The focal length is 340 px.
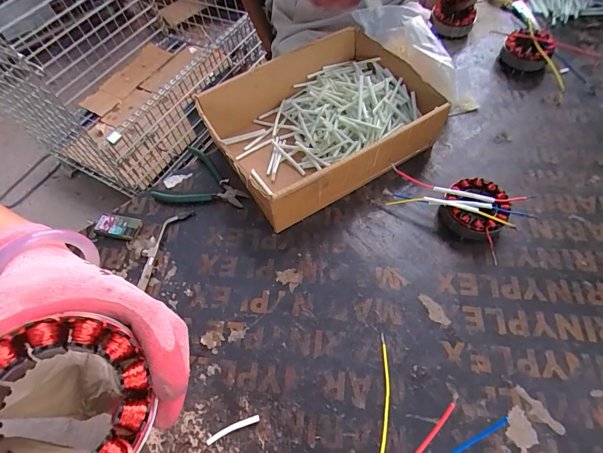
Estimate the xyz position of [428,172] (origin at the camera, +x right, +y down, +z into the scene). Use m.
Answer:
(0.205, -0.088, 0.544)

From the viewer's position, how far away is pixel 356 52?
61.4 cm

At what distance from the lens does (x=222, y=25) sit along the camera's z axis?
4.877 feet

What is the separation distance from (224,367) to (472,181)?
1.386 feet

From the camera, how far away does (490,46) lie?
2.221ft

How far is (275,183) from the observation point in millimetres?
545

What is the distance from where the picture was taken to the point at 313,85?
596 millimetres

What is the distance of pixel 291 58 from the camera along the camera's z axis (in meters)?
0.572

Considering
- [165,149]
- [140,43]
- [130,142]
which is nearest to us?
[130,142]

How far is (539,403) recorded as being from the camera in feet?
1.234

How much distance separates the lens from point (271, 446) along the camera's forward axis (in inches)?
14.62

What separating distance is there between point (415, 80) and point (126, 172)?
85.4cm

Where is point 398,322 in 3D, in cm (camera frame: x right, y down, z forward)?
(12.4, 12.2, 43.1)

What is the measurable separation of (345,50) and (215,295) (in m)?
0.475

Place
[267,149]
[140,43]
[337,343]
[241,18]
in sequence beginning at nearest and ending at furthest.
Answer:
[337,343], [267,149], [241,18], [140,43]

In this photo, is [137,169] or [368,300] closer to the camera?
[368,300]

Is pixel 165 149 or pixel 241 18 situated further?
pixel 241 18

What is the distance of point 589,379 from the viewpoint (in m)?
0.385

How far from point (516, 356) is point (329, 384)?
22.5 centimetres

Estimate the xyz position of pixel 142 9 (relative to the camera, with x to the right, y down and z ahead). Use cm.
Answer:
(-79.6, -108.4, 167.9)

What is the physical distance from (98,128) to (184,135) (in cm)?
38.4

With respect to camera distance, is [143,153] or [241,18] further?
[241,18]

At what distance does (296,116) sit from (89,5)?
1.305 metres
